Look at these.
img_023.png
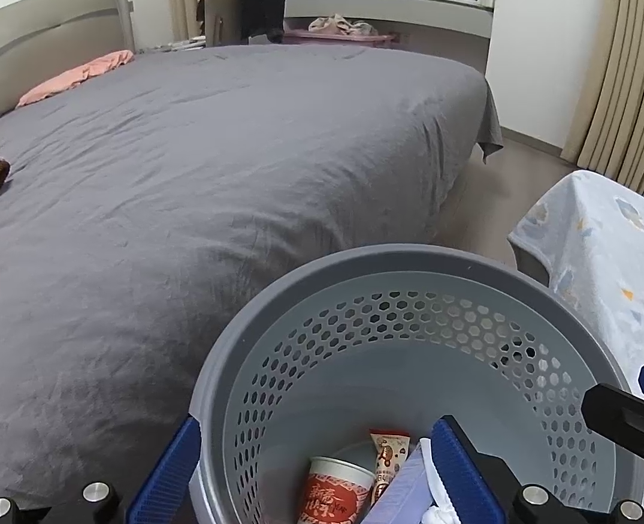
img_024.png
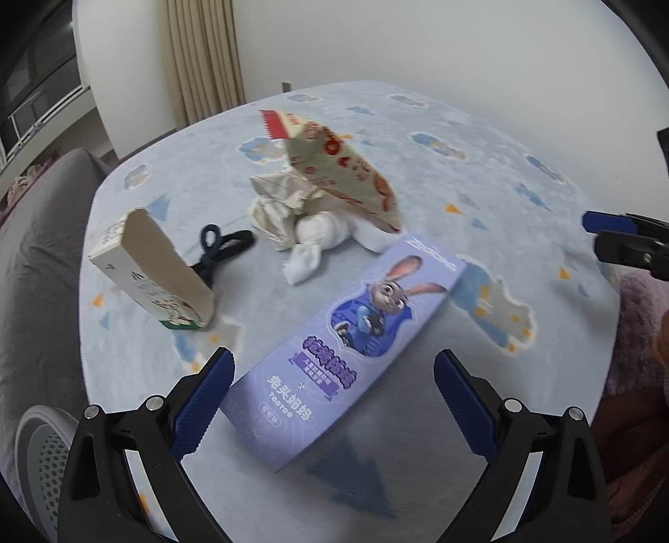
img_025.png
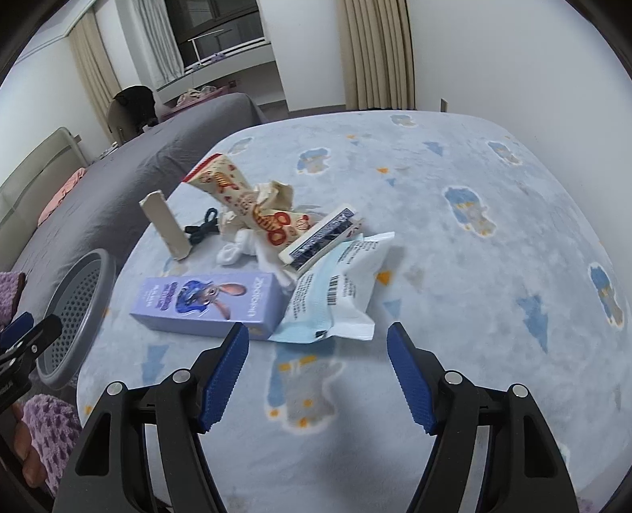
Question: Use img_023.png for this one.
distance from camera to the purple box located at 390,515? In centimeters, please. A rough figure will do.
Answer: About 27 centimeters.

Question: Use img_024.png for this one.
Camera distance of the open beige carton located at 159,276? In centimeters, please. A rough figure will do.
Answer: About 11 centimeters.

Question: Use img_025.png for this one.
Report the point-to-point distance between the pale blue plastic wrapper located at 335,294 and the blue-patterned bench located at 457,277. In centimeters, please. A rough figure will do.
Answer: About 11 centimeters.

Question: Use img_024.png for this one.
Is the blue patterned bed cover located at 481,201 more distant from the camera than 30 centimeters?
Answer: No.

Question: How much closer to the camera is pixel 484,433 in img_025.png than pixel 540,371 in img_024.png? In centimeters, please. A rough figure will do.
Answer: 3 centimeters.

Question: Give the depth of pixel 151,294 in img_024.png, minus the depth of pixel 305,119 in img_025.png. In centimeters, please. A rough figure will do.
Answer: -39 centimeters.

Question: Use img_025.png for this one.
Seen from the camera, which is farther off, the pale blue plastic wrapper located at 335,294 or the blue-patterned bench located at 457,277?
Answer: The blue-patterned bench.

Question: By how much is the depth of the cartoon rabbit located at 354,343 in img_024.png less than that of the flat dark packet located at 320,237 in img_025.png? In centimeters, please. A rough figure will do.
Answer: 9 centimeters.

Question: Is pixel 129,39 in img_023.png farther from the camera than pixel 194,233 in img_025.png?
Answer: Yes.

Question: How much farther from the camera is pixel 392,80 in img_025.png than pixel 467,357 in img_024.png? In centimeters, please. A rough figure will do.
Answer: 128 centimeters.

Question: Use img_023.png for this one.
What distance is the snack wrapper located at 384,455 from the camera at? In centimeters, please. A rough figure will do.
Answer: About 35 centimeters.

